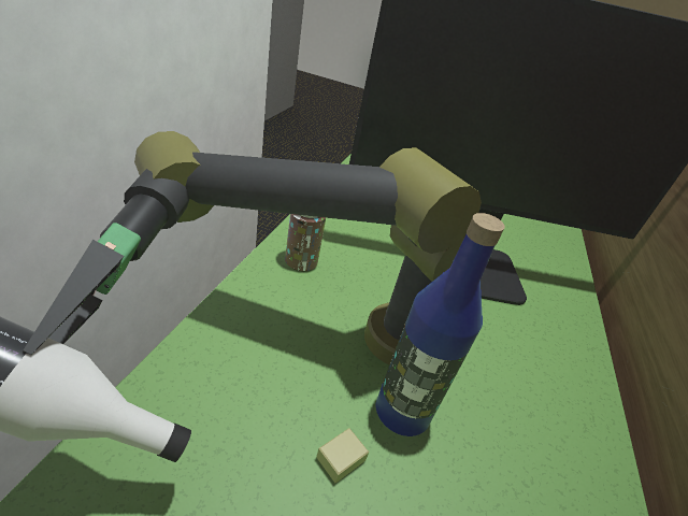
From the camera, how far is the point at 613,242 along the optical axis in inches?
37.09

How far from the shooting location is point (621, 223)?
76.4cm

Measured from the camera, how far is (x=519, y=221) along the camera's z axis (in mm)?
1072

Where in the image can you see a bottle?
(438,334)

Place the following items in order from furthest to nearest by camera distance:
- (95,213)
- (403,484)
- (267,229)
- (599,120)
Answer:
1. (267,229)
2. (95,213)
3. (599,120)
4. (403,484)

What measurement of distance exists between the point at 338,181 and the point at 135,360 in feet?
3.179

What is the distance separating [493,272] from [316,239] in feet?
1.239

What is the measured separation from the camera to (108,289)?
454 millimetres

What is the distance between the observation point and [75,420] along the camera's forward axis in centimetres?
34.1

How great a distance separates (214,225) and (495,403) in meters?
0.999

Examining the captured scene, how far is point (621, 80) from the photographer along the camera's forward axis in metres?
0.626

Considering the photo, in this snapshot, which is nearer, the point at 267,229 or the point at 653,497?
the point at 653,497

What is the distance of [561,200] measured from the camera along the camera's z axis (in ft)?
2.451

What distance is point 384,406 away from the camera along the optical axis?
534mm

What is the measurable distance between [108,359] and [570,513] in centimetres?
101.7

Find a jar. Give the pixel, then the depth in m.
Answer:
(304, 241), 0.713 m

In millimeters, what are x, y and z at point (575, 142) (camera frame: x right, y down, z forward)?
(376, -188, 685)

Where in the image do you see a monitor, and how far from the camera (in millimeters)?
[533,109], 660 millimeters

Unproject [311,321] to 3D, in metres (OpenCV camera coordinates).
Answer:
(-0.052, 0.101, 0.664)
